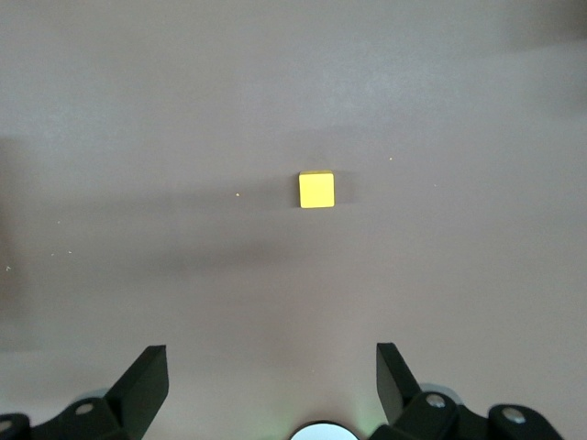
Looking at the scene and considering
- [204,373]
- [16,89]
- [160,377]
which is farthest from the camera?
[204,373]

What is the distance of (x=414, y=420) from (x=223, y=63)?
536 mm

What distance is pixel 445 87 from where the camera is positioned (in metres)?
0.52

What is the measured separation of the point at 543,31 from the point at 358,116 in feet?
0.91

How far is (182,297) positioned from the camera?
626 millimetres

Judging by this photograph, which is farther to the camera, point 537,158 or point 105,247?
point 105,247

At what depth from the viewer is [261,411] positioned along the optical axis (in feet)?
2.23

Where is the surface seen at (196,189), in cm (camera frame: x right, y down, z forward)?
(-16.0, -5.2, 57.5)

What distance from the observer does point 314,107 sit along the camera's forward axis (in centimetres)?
53.5

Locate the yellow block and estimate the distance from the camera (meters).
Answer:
(316, 190), 0.520 meters

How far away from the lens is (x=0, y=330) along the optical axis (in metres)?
0.66

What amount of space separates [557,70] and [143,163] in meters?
0.64

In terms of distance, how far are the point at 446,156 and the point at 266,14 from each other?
33.9cm

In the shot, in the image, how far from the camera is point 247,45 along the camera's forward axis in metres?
0.52

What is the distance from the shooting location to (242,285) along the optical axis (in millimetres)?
614

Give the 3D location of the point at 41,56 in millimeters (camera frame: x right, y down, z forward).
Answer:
(-386, -251, 535)

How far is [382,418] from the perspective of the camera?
670 mm

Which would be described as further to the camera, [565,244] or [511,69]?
[565,244]
